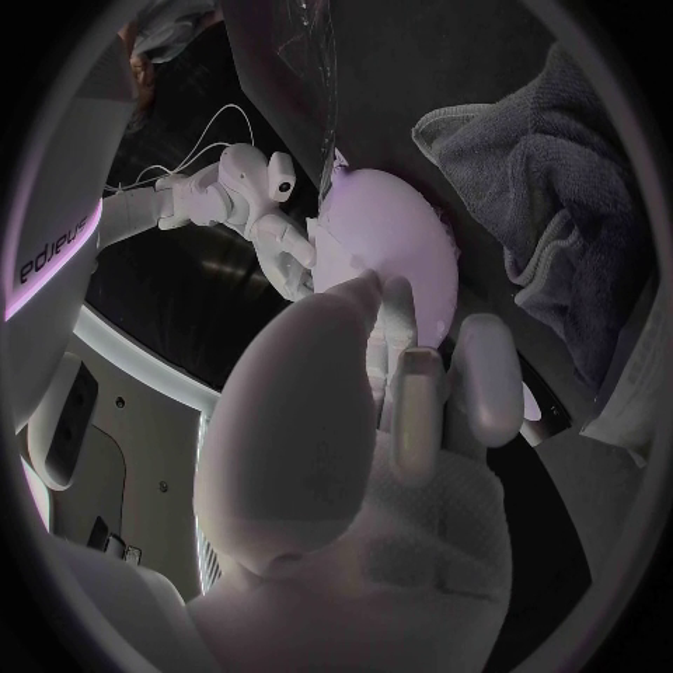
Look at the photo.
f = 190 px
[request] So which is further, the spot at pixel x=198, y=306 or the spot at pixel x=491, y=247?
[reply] spot at pixel x=198, y=306
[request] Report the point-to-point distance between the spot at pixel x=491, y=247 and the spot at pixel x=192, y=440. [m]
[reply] 1.601
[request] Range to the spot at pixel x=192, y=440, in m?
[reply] 1.018
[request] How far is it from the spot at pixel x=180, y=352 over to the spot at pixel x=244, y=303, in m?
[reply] 0.630
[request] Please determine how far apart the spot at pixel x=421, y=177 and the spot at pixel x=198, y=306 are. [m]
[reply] 1.332
